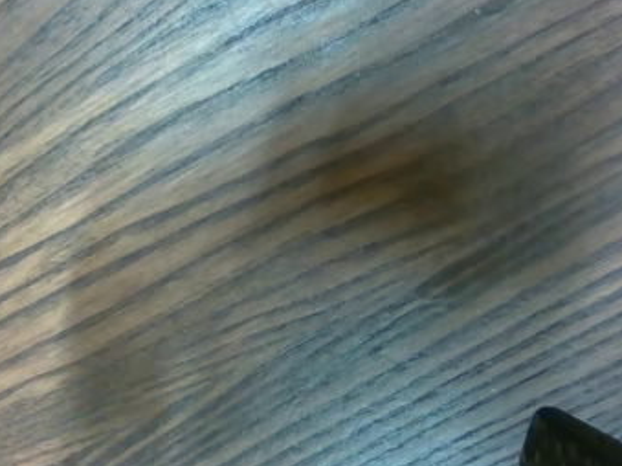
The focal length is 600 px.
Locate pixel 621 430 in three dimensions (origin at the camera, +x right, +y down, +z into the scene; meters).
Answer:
(0.067, 0.043, 0.139)

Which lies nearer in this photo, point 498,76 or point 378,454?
point 498,76

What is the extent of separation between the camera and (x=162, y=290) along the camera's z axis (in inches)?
5.44

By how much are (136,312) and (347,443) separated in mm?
59

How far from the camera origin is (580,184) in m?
0.128

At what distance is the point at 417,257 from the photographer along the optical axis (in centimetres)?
13.3

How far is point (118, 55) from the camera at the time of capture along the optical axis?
12.6 centimetres

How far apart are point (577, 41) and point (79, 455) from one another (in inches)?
5.89

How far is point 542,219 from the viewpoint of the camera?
0.130m

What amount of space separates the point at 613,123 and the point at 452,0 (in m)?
0.040

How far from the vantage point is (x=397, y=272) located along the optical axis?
134 millimetres

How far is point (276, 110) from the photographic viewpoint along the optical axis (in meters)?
0.127

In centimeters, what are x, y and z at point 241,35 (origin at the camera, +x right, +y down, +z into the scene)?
(-1.5, -4.2, 12.4)

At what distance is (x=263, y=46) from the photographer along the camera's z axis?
0.124m

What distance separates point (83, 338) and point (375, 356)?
0.071 meters

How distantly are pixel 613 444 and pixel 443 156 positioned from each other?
0.207 ft

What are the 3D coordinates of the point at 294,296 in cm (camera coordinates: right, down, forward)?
(-0.4, 1.4, 13.7)

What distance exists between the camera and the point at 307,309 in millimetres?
137

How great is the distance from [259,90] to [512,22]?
5.2 centimetres

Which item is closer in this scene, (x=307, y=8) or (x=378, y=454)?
(x=307, y=8)
